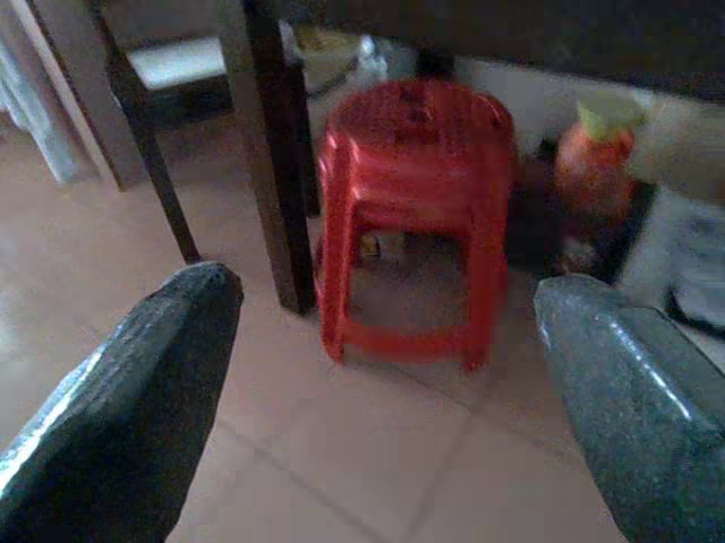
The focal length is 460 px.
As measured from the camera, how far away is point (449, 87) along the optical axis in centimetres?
76.5

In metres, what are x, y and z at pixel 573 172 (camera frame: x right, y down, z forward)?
(0.429, -0.190, 0.933)

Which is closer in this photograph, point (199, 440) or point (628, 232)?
point (199, 440)

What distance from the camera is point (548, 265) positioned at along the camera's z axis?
1045 millimetres

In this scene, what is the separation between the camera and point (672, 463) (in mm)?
61

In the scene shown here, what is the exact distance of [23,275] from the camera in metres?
1.11

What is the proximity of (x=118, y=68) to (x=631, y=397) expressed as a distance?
3.798 ft

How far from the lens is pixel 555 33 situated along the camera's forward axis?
37.7 centimetres

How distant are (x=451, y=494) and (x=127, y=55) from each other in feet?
3.70

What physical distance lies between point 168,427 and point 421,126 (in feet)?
2.13

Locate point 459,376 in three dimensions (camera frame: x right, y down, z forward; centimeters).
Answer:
(18.3, 21.4, 88.0)

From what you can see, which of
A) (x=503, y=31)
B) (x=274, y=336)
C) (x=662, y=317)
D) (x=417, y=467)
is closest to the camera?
(x=662, y=317)

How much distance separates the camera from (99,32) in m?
1.05

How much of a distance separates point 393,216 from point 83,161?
122.1 cm

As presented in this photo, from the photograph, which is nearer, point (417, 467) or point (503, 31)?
point (503, 31)

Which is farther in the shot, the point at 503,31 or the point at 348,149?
the point at 348,149

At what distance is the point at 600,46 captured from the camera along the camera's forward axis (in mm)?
365

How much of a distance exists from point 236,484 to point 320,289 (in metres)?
0.37

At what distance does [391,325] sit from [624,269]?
0.49 metres

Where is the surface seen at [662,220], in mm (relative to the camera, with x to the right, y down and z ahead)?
(545, -83, 833)

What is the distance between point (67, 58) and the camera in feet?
3.63

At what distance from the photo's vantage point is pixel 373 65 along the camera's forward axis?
101.6cm

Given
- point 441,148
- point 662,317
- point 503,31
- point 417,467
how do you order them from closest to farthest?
point 662,317 < point 503,31 < point 441,148 < point 417,467
